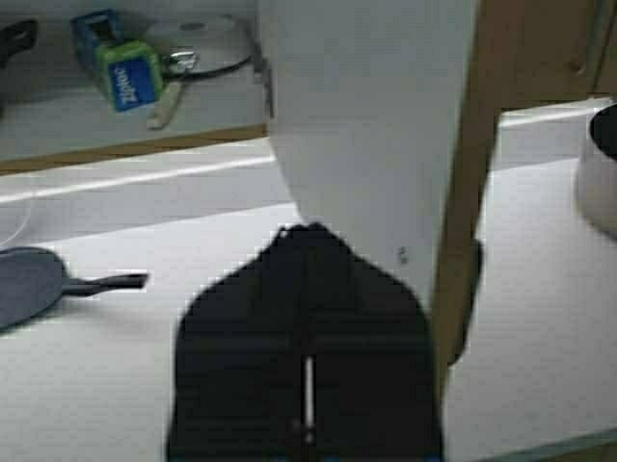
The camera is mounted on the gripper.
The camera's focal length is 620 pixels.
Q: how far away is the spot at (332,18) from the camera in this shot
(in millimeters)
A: 380 millimeters.
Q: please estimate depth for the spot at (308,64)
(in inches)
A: 17.6 inches.
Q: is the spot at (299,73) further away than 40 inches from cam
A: No.
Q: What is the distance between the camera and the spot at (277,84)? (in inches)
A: 22.4 inches.
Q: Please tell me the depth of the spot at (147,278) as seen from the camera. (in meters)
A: 0.865 meters.
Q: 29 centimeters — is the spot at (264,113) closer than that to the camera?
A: No.
